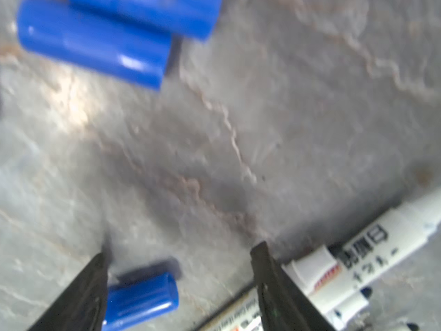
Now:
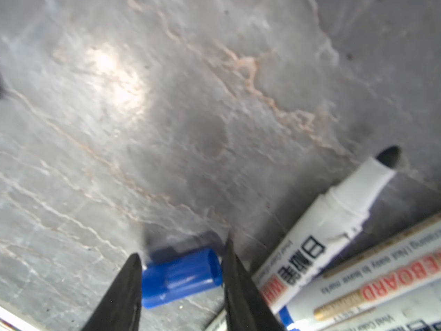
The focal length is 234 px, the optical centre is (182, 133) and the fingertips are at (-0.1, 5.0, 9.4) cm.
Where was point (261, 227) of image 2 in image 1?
[212, 292]
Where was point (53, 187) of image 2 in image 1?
[25, 280]
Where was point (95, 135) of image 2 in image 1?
[69, 236]
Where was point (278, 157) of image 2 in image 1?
[221, 243]
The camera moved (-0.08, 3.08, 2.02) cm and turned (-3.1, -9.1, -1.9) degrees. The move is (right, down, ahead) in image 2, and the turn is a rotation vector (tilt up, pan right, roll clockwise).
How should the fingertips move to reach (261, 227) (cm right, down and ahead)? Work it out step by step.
In image 1: (212, 292)
Lens distortion: small, but non-square pixels can throw off triangulation
Depth by eye ≈ 8.9 cm
Right of the camera ≈ 3.0 cm
Down from the camera ≈ 3.4 cm
Offset = (right, down, depth) - fingertips = (3.0, 3.4, 8.9) - (-0.1, 5.0, 9.4) = (3.1, -1.6, -0.5) cm
Would closing now pinch that exact spot? maybe
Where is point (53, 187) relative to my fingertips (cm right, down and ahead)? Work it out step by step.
In image 1: (25, 280)
Lens distortion: small, but non-square pixels can throw off triangulation
Depth by eye ≈ 9.1 cm
Right of the camera = (x - centre x) · depth / focal length = (53 - 182) · 9.1 / 234 = -5.0 cm
Down from the camera = (y - centre y) · depth / focal length = (187 - 133) · 9.1 / 234 = 2.1 cm
Offset = (right, down, depth) - fingertips = (-5.0, 2.1, 9.1) - (-0.1, 5.0, 9.4) = (-4.9, -2.9, -0.3) cm
Would closing now pinch that exact spot? no
